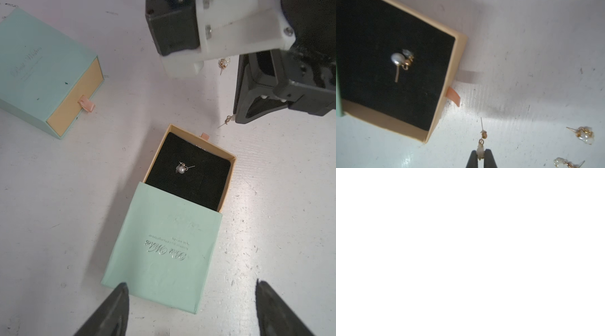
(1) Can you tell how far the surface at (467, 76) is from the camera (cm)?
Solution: Somewhere near 10.3 cm.
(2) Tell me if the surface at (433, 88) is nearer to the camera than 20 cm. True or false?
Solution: true
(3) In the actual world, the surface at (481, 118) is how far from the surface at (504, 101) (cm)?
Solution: Best guess: 2.9 cm.
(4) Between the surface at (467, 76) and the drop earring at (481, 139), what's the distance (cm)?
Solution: Straight line: 6.7 cm.
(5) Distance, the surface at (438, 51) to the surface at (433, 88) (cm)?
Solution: That's roughly 3.1 cm.
